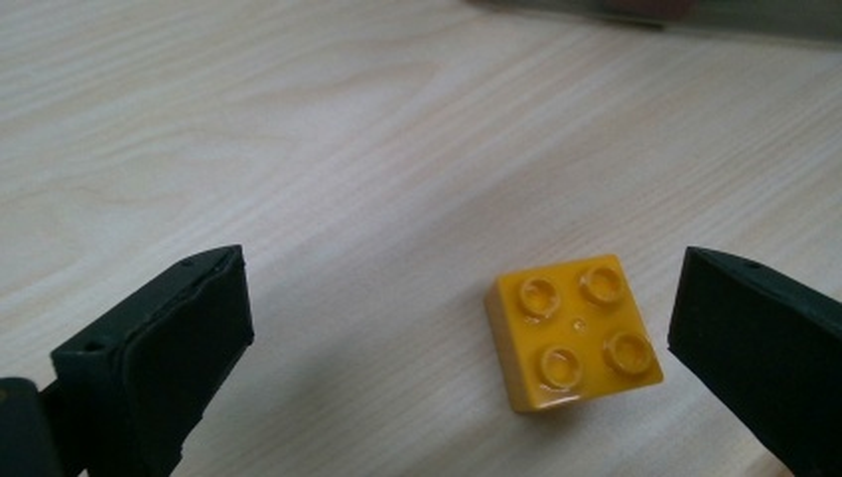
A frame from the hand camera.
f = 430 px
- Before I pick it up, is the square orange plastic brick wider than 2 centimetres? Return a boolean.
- True
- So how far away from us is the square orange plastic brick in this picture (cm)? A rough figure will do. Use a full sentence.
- From the look of it, the square orange plastic brick is 10 centimetres from the camera.
